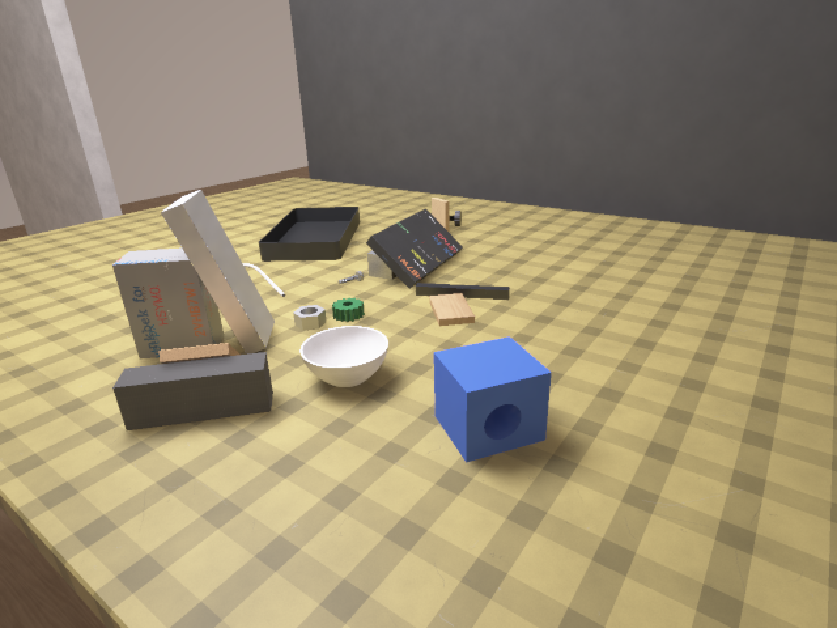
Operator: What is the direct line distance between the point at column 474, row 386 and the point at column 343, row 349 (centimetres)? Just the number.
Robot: 20
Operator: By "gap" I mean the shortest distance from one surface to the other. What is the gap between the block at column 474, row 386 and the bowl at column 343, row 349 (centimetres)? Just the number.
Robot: 7
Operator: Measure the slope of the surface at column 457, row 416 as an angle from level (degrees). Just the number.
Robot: 90
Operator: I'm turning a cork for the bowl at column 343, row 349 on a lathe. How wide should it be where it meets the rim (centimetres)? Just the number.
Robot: 8
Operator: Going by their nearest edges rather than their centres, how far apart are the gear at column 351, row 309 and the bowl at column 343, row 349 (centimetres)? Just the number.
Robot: 9
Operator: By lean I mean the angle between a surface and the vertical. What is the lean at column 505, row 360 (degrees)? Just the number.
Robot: 90
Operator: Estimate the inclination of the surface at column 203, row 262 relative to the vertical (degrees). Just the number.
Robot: 0
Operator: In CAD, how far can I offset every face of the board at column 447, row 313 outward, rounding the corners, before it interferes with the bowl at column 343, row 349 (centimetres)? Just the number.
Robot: 10
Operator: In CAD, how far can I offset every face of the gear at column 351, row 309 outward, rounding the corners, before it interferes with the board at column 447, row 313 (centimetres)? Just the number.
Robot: 8
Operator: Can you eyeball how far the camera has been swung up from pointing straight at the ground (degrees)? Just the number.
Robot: 65
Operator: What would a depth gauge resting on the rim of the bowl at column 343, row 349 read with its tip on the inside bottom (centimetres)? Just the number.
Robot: 3
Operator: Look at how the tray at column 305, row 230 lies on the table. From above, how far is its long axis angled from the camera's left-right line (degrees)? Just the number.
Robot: 88
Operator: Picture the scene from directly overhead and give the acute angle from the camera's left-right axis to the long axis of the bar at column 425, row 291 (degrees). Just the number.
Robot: 11
